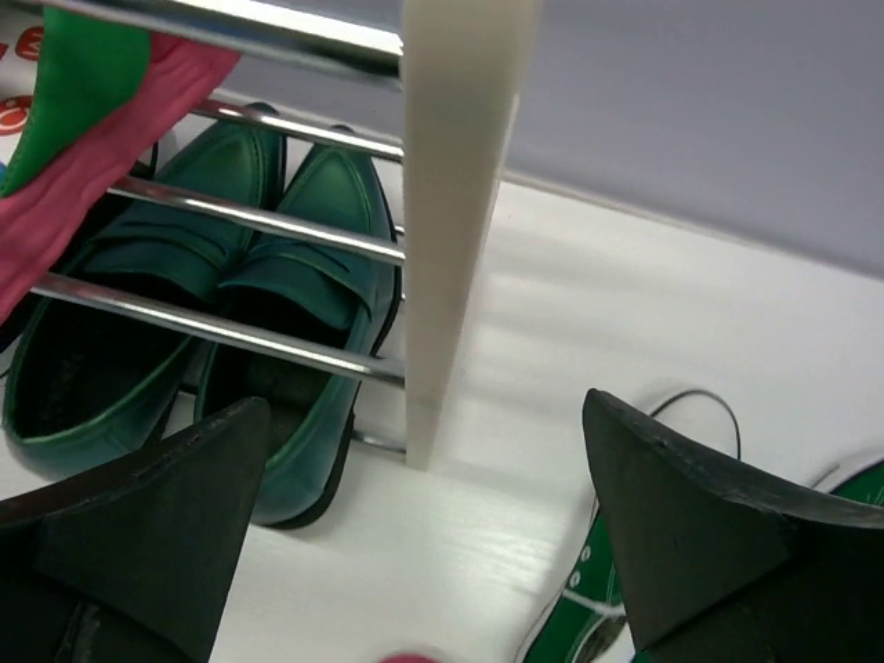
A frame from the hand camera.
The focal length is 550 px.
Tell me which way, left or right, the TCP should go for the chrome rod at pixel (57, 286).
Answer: left
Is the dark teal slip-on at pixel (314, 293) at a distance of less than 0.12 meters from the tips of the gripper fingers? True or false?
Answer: false
